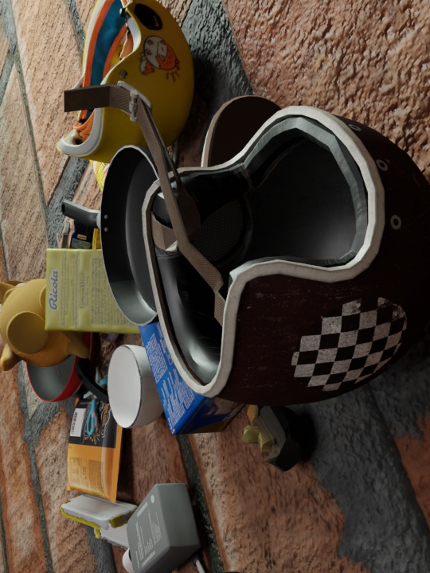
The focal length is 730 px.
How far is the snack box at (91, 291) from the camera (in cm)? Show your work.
Opposite edges: (45, 326), (137, 326)
Physical size ≈ 13.1 cm
Size in the image = 137 − 45 = 92 px
Depth = focal length × physical size ÷ size in the image = 730 × 13.1 ÷ 92 = 103.9 cm
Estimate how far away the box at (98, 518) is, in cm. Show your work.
Opposite edges: (60, 508), (126, 522)
Physical size ≈ 10.5 cm
Size in the image = √((126 − 60)² + (522 − 508)²) = 67 px
Depth = focal length × physical size ÷ size in the image = 730 × 10.5 ÷ 67 = 114.4 cm
